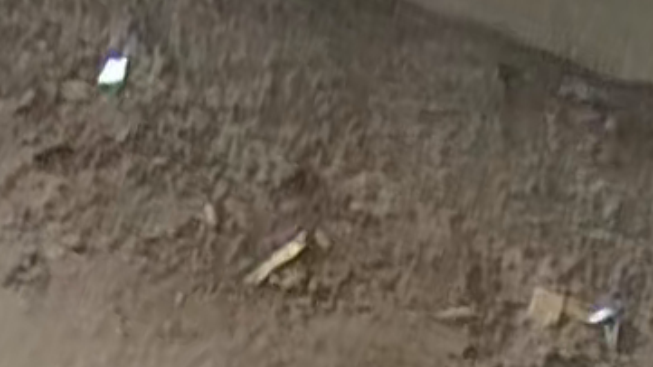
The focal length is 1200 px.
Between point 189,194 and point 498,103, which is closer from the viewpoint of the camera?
point 498,103

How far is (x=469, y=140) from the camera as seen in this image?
3.308 ft

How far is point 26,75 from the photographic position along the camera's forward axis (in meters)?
1.368

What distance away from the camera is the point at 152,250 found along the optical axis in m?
1.131

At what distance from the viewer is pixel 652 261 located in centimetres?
93.6

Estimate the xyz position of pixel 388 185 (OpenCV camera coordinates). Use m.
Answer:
(0.056, 0.002, 1.112)

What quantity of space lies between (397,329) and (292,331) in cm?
9.0

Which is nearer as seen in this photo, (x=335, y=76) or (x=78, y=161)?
(x=335, y=76)

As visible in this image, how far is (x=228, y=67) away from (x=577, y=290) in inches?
16.19

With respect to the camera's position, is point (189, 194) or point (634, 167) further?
point (189, 194)

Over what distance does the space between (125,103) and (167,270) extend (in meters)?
0.274

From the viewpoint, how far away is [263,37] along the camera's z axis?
1124 mm

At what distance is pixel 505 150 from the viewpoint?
3.225 feet

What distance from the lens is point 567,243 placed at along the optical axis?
0.991m

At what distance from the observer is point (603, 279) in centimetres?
97.6

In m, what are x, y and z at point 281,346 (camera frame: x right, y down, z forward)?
(-0.039, 0.138, 1.023)

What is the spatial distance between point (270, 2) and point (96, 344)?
1.123ft

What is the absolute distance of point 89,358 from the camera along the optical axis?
103.9cm

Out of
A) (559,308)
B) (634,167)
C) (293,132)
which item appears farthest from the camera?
(293,132)

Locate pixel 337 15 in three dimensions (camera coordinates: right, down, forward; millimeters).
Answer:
(9, -146, 1049)

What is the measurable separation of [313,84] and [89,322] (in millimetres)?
299

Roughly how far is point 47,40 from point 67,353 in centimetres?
44.4

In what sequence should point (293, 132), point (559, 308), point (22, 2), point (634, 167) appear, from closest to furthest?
1. point (634, 167)
2. point (559, 308)
3. point (293, 132)
4. point (22, 2)
